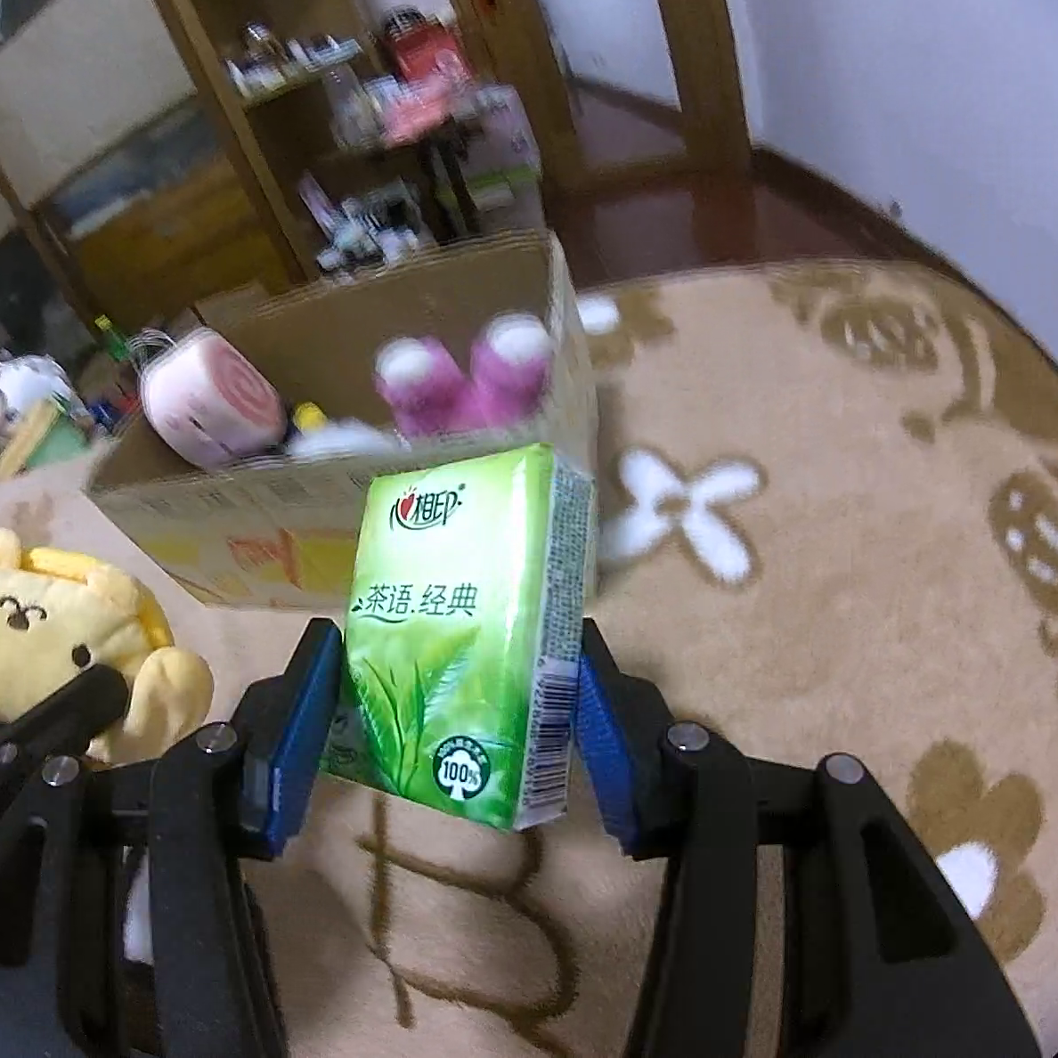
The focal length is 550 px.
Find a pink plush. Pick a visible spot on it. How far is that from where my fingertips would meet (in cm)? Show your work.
Where the fingertips would meet: at (456, 643), depth ~ 12.9 cm
Pink plush: at (421, 380), depth ~ 18.2 cm
Forward = object depth - fingertip depth = 18.2 - 12.9 = 5.3 cm
Right of the fingertips ~ -1.1 cm
Down from the fingertips ~ -7.4 cm
Distance = sqrt(forward**2 + right**2 + down**2) = sqrt(5.3**2 + (-1.1)**2 + (-7.4)**2) = 9.2 cm
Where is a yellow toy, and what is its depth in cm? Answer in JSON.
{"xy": [11, 630], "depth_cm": 12.1}
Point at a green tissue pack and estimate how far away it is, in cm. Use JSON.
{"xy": [466, 590], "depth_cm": 10.1}
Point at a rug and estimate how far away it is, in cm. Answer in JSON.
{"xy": [877, 537], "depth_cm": 19.6}
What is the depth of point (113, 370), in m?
1.101
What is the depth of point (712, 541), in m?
0.230
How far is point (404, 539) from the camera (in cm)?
11.5
